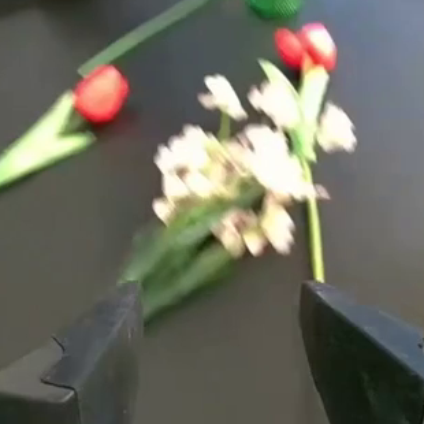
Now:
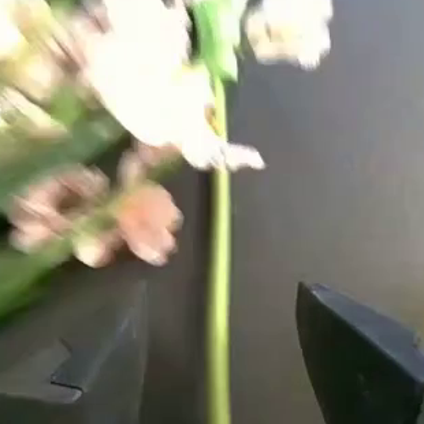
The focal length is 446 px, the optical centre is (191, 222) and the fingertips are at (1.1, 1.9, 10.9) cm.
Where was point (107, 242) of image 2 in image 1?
[260, 242]
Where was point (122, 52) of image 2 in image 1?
[260, 156]
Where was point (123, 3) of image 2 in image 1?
[256, 136]
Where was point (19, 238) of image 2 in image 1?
[221, 243]
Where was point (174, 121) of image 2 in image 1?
[285, 177]
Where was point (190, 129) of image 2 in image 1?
[294, 182]
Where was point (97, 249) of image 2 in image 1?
[256, 246]
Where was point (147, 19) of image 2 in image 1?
[266, 139]
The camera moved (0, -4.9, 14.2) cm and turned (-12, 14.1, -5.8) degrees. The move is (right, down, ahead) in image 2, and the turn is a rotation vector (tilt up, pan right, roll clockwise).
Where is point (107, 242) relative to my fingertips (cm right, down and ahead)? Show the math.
In image 1: (260, 242)
Lens distortion: small
Without the rotation = (260, 242) rotated by (12, -14.1, 5.8) degrees = (152, 149)
Disparity in y = 149 − 242 = -93 px
Pixels from centre = 149 − 222 = -73 px
Depth = (focal length × move down − pixels from centre × move ahead) ÷ disparity = (446 × (-4.9) − (-73) × 14.2) ÷ (-93) = (-2185.4 − (-1036.6)) ÷ (-93) = -1148.8 ÷ (-93) = 12.4 cm
Right of the camera = (x − centre x) × depth ÷ focal length = (107 − 191) × 12.4 ÷ 446 = -2.3 cm
Down from the camera = (y − centre y) × depth ÷ focal length = (242 − 222) × 12.4 ÷ 446 = 0.6 cm
From the fingertips = (right, down, depth) − fingertips = (-2.3, 0.6, 12.4) − (1.1, 1.9, 10.9) = (-3.4, -1.3, 1.5) cm
If I closed now, would that point be between the fingertips? no
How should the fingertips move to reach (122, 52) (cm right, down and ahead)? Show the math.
In image 1: (260, 156)
Lens distortion: small
Without the rotation = (260, 156) rotated by (12, -14.1, 5.8) degrees = (162, 59)
Disparity in x = 162 − 122 = 40 px
Pixels from centre = 162 − 191 = -29 px
Depth = (focal length × move right − pixels from centre × move ahead) ÷ disparity = (446 × 0 − (-29) × 14.2) ÷ 40 = (0 − (-411.8)) ÷ 40 = 411.8 ÷ 40 = 10.3 cm
Right of the camera = (x − centre x) × depth ÷ focal length = (122 − 191) × 10.3 ÷ 446 = -1.6 cm
Down from the camera = (y − centre y) × depth ÷ focal length = (52 − 222) × 10.3 ÷ 446 = -3.9 cm
From the fingertips = (right, down, depth) − fingertips = (-1.6, -3.9, 10.3) − (1.1, 1.9, 10.9) = (-2.7, -5.8, -0.6) cm
If I closed now, would that point be between the fingertips? no
